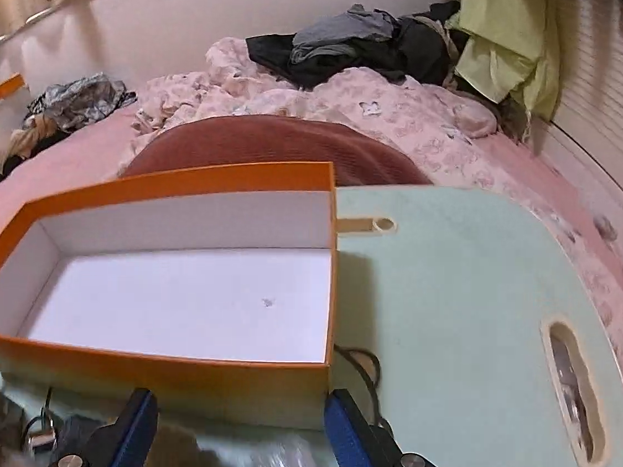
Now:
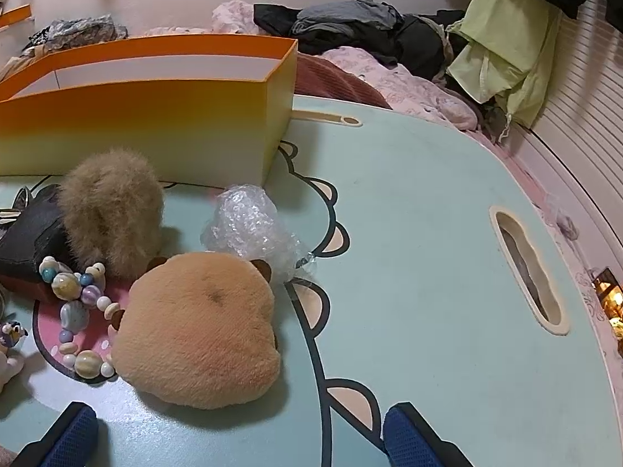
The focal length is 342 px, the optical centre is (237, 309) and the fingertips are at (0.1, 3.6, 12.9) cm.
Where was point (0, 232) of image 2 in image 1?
[38, 459]
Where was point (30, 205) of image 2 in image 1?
[61, 432]
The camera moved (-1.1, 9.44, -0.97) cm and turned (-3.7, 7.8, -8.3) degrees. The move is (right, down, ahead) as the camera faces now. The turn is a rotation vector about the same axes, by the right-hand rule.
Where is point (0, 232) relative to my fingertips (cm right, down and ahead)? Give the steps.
In image 1: (38, 459)
Lens distortion: too large to triangulate
Depth ≈ 13.8 cm
Right of the camera ≈ -12.0 cm
Down from the camera ≈ -3.9 cm
Offset = (right, down, depth) - fingertips = (-12.0, -3.9, 13.8) - (0.1, 3.6, 12.9) = (-12.1, -7.5, 0.9) cm
Is that point where the fingertips would close? no
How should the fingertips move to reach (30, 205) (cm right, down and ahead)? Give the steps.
In image 1: (61, 432)
Lens distortion: too large to triangulate
Depth ≈ 13.9 cm
Right of the camera ≈ -10.1 cm
Down from the camera ≈ -5.1 cm
Offset = (right, down, depth) - fingertips = (-10.1, -5.1, 13.9) - (0.1, 3.6, 12.9) = (-10.2, -8.7, 1.0) cm
Is that point where the fingertips would close? no
